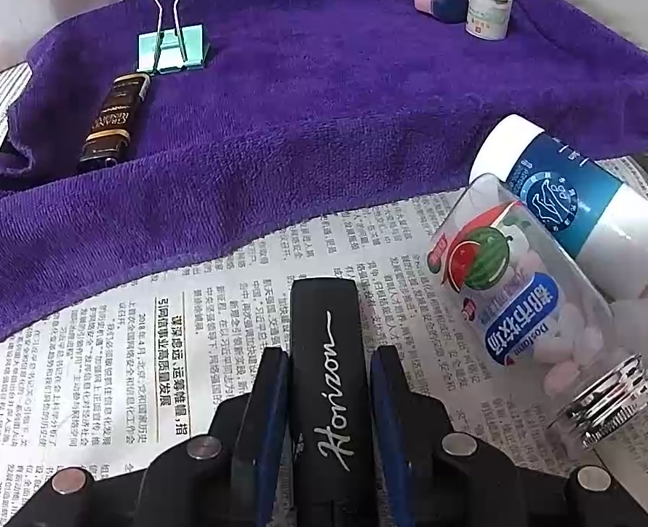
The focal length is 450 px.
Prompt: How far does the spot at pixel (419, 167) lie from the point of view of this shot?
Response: 15.9 cm.

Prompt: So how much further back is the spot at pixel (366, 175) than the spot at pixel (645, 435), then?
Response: 5.1 cm.

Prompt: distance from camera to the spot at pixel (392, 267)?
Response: 15.1 cm.

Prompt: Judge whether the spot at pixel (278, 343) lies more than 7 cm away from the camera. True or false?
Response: True.

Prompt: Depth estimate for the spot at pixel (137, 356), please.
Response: 13.2 cm.

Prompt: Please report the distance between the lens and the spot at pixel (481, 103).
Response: 14.7 cm.

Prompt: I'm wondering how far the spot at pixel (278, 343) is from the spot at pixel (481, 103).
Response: 10.9 cm.

